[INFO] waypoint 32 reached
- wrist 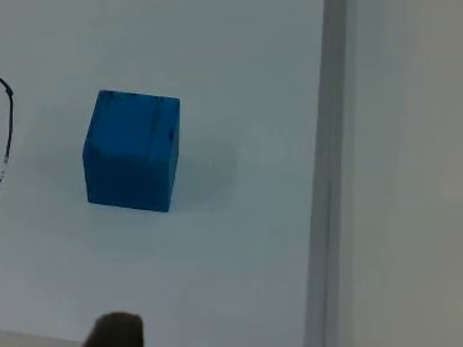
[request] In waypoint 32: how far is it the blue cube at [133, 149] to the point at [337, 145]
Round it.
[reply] 0.15 m.
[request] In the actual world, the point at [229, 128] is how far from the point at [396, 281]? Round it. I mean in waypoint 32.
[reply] 0.15 m.
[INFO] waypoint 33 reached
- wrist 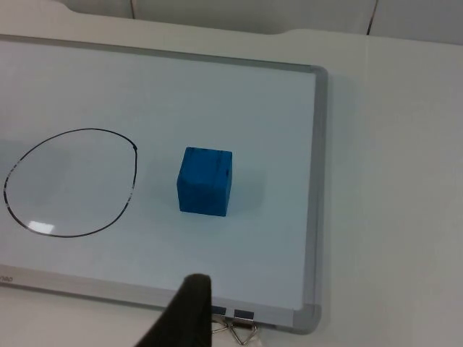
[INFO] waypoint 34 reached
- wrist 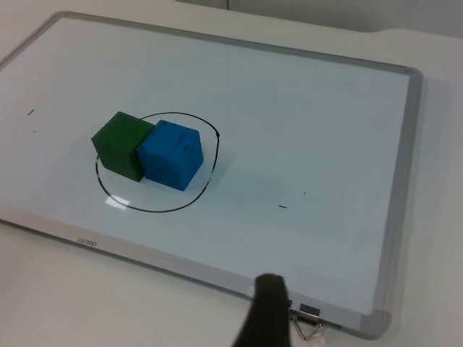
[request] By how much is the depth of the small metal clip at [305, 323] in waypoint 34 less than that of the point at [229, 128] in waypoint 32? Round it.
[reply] 0.12 m.
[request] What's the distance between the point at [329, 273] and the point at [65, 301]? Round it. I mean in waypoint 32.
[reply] 0.15 m.
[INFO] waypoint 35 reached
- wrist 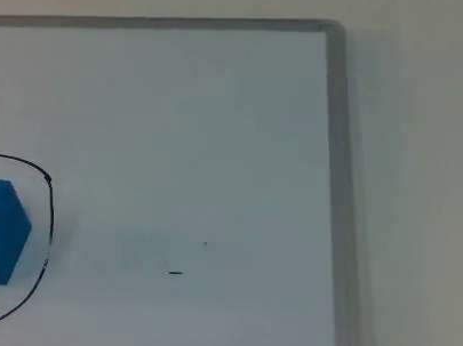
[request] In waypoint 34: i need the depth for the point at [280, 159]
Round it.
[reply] 0.52 m.
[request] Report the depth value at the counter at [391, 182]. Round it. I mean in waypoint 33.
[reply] 0.51 m.
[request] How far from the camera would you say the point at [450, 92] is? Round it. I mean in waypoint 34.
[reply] 0.59 m.
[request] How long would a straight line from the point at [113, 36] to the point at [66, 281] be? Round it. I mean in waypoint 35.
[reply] 0.27 m.
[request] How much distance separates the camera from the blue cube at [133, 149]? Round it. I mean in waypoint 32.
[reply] 0.43 m.
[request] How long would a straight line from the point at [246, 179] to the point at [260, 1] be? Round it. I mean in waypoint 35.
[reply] 0.24 m.
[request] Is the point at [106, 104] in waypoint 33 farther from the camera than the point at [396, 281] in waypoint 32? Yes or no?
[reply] Yes.
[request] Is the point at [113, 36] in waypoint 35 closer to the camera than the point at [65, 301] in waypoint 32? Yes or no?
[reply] No.
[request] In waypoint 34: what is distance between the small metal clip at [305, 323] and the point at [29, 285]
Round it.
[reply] 0.27 m.
